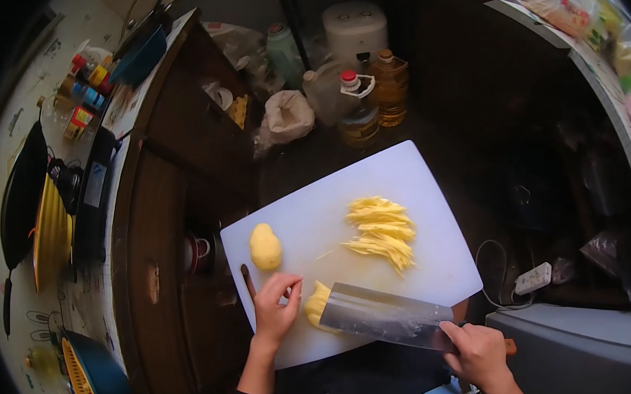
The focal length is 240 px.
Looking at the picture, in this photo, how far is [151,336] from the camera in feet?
1.025

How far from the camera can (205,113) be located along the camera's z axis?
0.639m

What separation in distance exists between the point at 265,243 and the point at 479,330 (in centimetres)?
36.3

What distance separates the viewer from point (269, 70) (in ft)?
3.143

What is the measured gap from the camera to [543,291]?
0.452 metres

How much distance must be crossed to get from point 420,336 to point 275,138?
83.1cm

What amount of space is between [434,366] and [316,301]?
0.241 meters

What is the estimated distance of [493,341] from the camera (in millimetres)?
195

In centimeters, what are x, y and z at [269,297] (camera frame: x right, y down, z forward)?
(-6.8, 14.2, 30.9)

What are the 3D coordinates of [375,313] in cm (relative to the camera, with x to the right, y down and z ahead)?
(8.5, 16.8, 30.1)

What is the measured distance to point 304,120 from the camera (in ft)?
2.872

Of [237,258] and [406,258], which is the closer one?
[406,258]

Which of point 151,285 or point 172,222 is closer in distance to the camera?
point 151,285

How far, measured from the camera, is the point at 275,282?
324mm

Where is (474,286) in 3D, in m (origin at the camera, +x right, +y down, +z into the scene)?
(0.276, 0.151, 0.318)

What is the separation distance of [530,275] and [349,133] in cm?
81.0

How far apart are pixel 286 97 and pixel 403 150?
648 millimetres

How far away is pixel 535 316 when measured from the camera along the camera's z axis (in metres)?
0.365

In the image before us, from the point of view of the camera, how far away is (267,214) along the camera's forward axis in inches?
17.99

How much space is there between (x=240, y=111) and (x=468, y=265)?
101.7 centimetres
